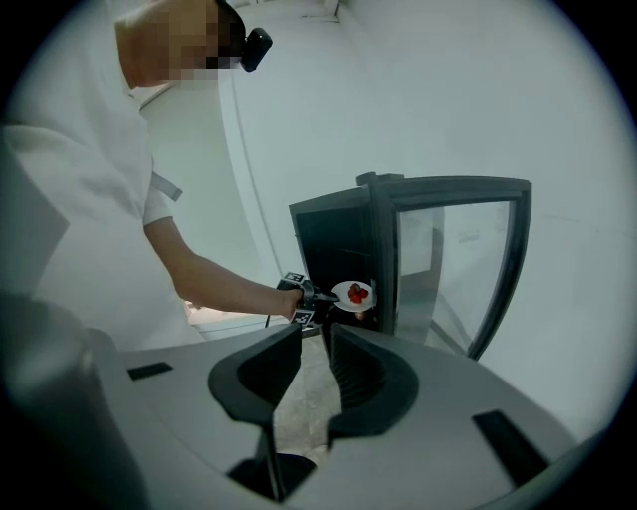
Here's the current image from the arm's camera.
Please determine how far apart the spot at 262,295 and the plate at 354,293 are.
About 286 millimeters.
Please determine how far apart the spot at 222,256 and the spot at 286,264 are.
About 576 millimeters.
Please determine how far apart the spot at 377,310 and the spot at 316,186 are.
About 825 millimeters.
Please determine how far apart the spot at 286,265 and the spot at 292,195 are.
About 460 millimeters.
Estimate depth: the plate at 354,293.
About 470 millimeters.
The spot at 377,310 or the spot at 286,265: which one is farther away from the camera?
The spot at 286,265.
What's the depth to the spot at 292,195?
About 885 millimeters.
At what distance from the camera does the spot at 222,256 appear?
About 1111 millimeters.
